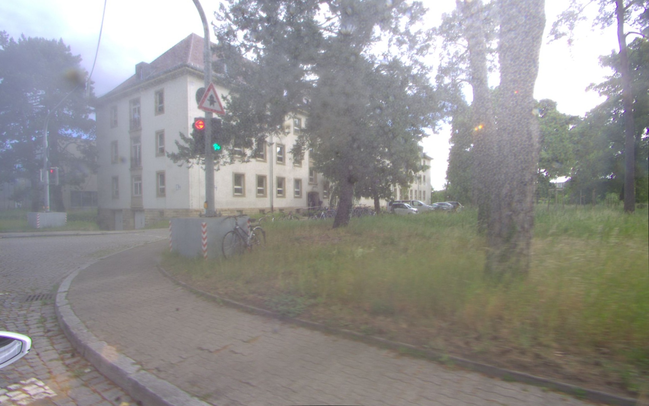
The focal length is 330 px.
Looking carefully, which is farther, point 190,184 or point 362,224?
point 190,184

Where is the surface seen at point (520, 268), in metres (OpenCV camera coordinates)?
(2.33, 0.68, 3.96)

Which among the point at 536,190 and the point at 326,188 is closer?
the point at 536,190

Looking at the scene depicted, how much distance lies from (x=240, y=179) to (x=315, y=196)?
1198 cm

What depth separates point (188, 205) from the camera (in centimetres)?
2738

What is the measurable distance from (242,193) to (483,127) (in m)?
26.6

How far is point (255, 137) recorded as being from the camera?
546 inches

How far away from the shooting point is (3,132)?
27507mm

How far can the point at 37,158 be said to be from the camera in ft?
94.0

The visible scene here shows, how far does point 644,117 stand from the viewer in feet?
119

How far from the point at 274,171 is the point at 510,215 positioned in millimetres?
32337

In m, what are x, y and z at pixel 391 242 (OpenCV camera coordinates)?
(2.04, 0.99, 10.20)

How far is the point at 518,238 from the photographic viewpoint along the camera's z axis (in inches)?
161

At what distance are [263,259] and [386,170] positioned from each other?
22216 mm

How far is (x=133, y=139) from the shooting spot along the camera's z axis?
32283 millimetres

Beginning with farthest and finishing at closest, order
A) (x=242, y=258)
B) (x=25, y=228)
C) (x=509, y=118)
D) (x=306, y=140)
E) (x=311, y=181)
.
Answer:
(x=311, y=181)
(x=25, y=228)
(x=306, y=140)
(x=242, y=258)
(x=509, y=118)

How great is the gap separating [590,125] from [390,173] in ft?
105

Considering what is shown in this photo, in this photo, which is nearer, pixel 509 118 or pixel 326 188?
pixel 509 118

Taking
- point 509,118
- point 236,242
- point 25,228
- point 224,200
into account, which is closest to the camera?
point 509,118

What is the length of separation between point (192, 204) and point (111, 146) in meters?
15.0

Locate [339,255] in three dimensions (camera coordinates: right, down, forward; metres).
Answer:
(0.33, 1.00, 7.48)

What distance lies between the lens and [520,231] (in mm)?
4134

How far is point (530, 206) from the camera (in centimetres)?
423
